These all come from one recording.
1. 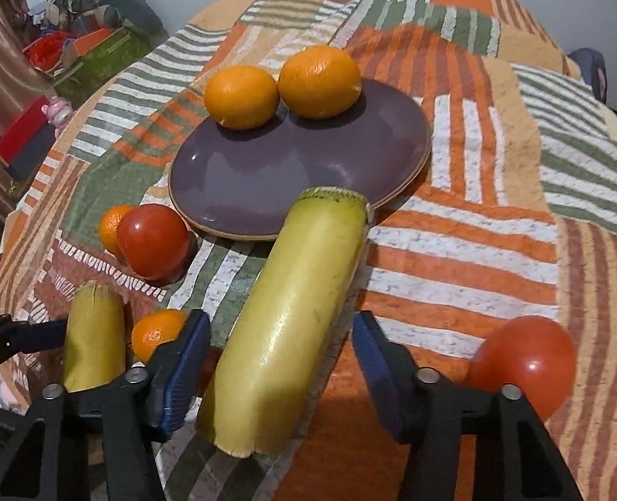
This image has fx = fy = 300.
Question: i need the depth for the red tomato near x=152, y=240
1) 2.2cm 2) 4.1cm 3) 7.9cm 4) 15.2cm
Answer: 4

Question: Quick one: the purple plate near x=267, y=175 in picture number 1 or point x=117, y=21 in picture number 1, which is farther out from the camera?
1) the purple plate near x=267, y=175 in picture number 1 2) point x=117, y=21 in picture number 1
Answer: 2

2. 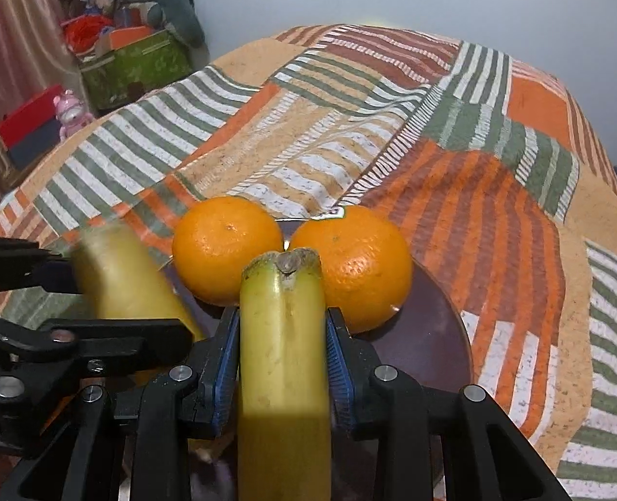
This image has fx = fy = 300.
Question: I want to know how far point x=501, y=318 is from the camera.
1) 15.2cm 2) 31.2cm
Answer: 1

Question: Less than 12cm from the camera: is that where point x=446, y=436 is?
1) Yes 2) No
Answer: 1

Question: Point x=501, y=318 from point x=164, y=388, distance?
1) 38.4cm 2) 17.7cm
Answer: 2

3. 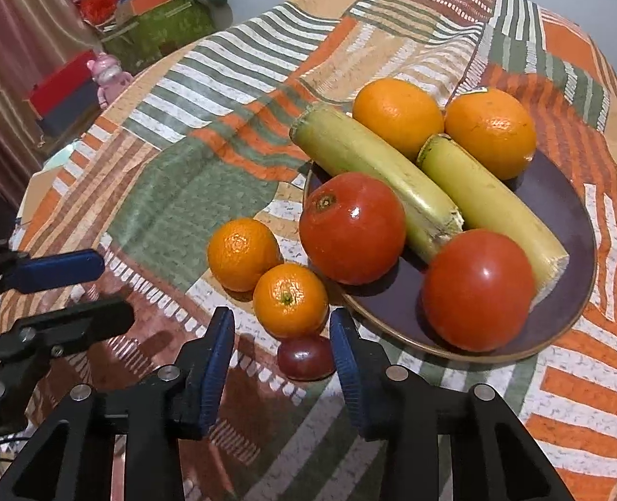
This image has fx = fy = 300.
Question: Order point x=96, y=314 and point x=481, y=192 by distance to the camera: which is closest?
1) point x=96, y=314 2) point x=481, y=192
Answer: 1

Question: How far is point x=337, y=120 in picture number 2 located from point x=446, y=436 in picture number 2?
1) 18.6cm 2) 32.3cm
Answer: 2

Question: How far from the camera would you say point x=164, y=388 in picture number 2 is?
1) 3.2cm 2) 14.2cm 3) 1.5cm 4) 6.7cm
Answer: 4

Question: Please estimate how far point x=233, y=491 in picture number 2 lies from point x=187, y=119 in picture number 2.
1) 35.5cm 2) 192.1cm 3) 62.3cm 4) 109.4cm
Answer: 1

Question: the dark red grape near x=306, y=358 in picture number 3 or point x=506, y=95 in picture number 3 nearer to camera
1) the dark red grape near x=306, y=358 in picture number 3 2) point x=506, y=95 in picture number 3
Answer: 1

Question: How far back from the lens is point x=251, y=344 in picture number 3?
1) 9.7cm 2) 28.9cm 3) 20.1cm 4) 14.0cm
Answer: 4

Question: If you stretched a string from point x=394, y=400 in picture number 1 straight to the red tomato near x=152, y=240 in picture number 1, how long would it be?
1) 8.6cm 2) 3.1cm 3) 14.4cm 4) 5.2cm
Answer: 3

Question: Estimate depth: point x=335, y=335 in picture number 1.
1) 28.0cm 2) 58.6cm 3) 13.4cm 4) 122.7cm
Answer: 3

